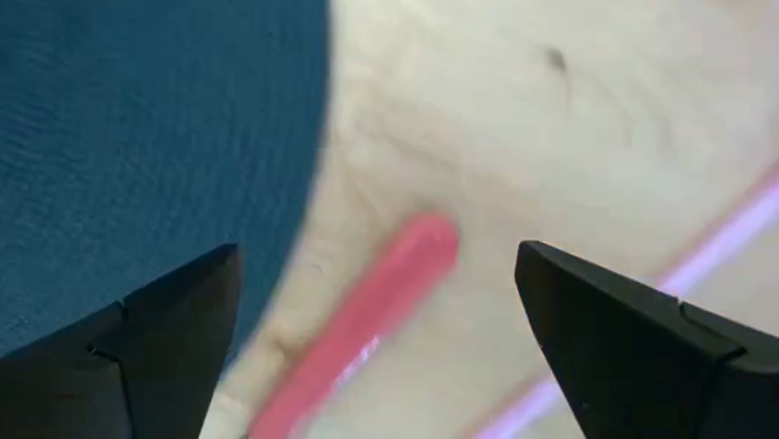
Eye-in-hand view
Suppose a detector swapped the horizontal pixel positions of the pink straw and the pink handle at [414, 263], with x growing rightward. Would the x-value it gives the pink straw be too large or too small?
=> Too small.
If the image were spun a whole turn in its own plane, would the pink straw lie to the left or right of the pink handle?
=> Right.
